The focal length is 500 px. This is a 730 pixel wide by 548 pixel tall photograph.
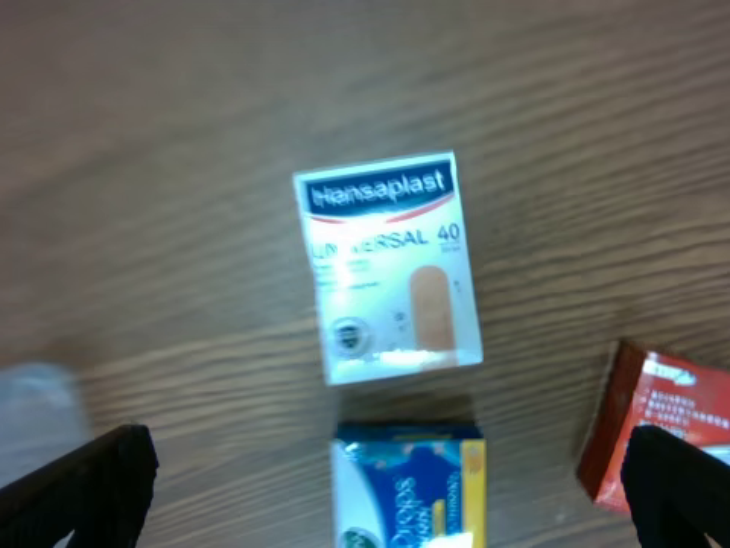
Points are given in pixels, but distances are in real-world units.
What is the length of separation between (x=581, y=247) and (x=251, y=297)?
7.49 inches

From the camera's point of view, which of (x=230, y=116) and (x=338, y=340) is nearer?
(x=338, y=340)

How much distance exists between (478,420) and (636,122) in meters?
0.19

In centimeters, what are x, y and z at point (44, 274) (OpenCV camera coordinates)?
(-18.6, 0.0, 29.2)

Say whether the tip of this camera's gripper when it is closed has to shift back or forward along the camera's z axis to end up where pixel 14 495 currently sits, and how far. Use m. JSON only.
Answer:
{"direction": "back", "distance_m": 0.027}

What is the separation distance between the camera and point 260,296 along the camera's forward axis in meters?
0.29

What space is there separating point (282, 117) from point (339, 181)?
2.63 inches

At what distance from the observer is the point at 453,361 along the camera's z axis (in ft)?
0.81

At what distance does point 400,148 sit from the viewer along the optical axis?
10.87 inches

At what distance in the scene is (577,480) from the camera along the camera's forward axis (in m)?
0.28

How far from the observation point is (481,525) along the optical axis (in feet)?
0.85

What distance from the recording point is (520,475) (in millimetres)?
285

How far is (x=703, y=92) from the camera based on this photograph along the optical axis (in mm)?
266

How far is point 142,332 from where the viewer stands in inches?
11.46

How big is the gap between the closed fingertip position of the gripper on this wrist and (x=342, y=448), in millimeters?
175

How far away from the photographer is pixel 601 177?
10.70 inches

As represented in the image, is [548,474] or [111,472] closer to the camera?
[111,472]

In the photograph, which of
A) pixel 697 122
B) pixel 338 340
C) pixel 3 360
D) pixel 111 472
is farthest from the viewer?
pixel 3 360

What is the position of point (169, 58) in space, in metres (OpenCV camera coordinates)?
(-0.110, -0.121, 0.280)

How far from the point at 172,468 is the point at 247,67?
0.24 metres

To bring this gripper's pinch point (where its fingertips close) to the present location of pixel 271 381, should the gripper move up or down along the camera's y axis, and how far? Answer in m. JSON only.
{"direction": "down", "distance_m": 0.028}

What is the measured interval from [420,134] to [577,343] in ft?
0.49

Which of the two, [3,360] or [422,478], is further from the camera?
[3,360]

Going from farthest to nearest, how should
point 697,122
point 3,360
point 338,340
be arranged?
point 3,360 → point 697,122 → point 338,340

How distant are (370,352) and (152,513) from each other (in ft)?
0.57

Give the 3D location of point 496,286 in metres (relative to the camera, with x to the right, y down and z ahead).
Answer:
(0.075, 0.007, 0.279)

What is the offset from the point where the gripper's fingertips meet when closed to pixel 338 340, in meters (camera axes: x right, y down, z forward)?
(-0.016, -0.002, 0.150)
